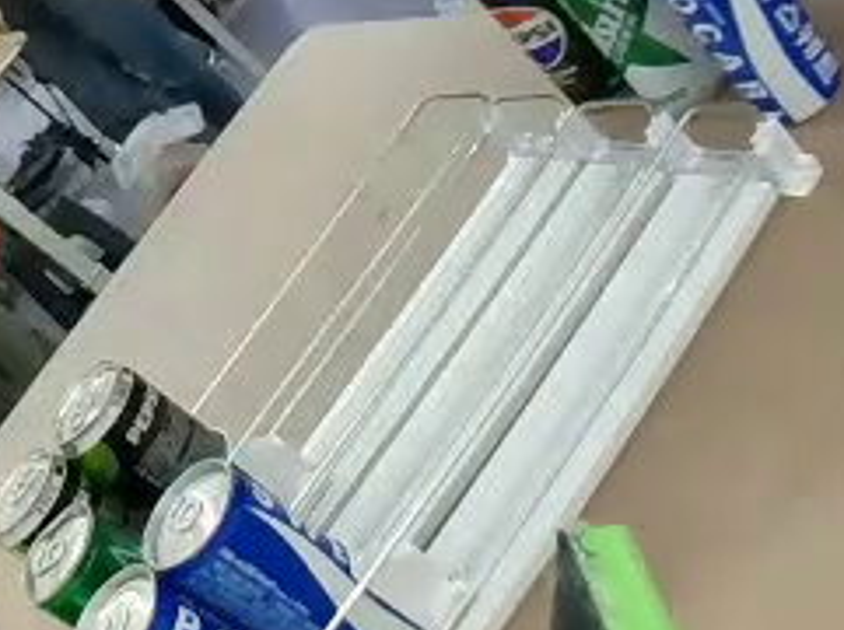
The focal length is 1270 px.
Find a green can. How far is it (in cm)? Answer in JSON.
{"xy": [85, 547], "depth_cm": 54.8}
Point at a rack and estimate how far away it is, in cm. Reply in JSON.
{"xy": [474, 337], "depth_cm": 67.1}
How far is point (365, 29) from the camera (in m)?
1.086
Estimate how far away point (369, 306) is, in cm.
78.6
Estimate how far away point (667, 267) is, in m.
0.588
